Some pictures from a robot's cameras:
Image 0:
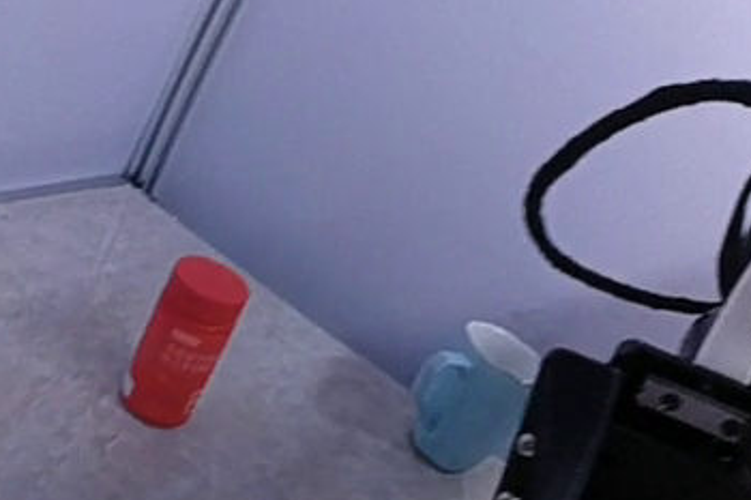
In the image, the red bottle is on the left.
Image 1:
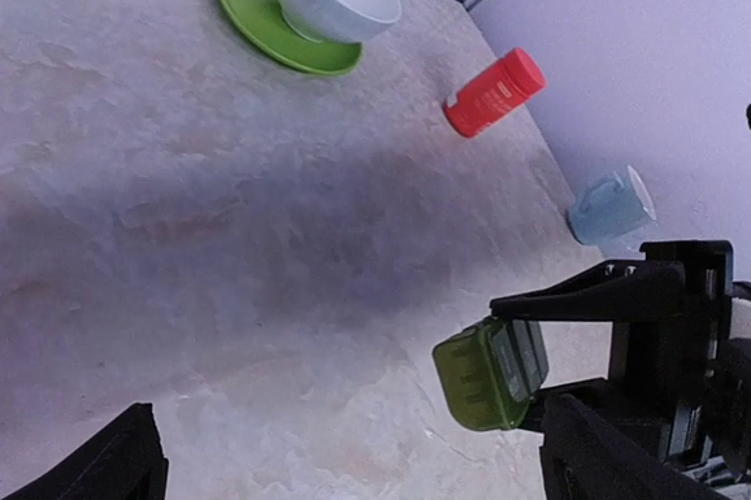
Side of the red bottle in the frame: right.
